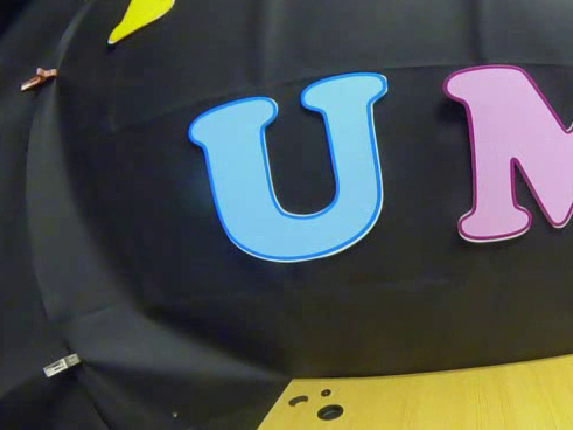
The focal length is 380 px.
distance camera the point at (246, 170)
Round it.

about 53 centimeters

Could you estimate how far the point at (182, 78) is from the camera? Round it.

about 54 centimeters

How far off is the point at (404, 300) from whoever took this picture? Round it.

about 51 centimeters

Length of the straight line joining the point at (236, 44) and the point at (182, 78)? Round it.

about 10 centimeters

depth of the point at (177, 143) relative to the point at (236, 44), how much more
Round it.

about 8 centimeters

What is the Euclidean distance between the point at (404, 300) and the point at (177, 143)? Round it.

about 45 centimeters

